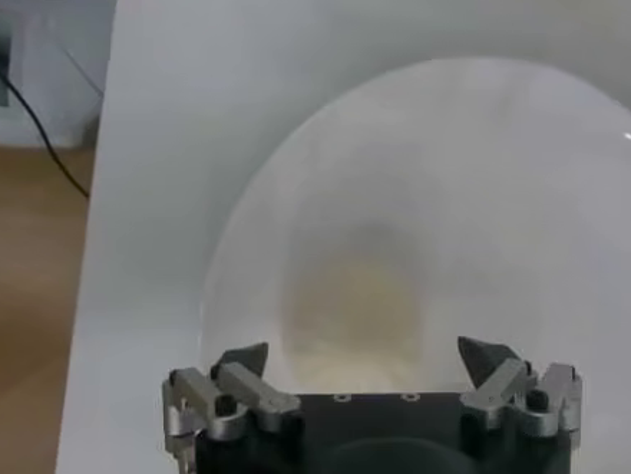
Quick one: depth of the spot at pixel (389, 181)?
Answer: About 268 millimeters.
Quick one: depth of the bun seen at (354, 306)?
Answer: About 272 millimeters.
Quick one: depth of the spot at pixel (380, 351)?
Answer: About 276 millimeters.
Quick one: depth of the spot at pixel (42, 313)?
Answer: About 986 millimeters.
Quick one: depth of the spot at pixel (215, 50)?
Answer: About 263 millimeters.
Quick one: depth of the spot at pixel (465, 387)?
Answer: About 281 millimeters.
